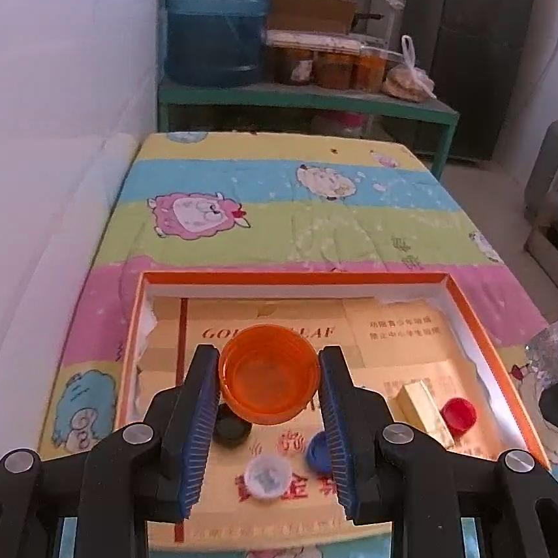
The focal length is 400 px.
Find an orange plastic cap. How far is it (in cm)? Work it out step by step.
Position in the image: (270, 380)
Edge pixels: (269, 324), (269, 425)
Size in the image = 425 − 324 = 101 px
True size ≈ 3.1 cm
Depth = focal length × true size / size in the image = 400 × 3.1 / 101 = 12.3 cm
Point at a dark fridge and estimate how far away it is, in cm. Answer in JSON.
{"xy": [476, 28], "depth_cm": 162.9}
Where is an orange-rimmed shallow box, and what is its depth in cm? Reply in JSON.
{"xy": [299, 277], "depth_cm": 36.6}
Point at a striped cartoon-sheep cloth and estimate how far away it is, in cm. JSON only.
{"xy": [280, 198], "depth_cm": 53.7}
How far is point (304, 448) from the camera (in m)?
0.26
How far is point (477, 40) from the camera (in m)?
1.67
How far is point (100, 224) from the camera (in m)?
0.45
